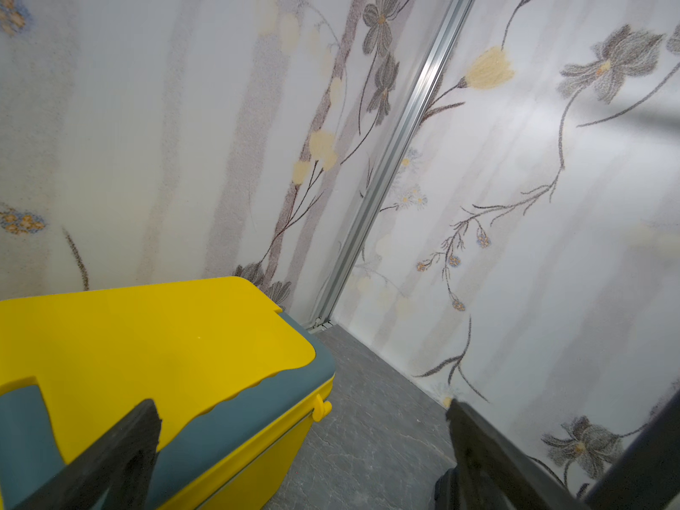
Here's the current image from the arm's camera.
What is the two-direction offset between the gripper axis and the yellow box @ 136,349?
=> left: 9.9 centimeters, down: 3.5 centimeters
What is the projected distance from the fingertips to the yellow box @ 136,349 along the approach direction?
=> about 6.3 centimeters
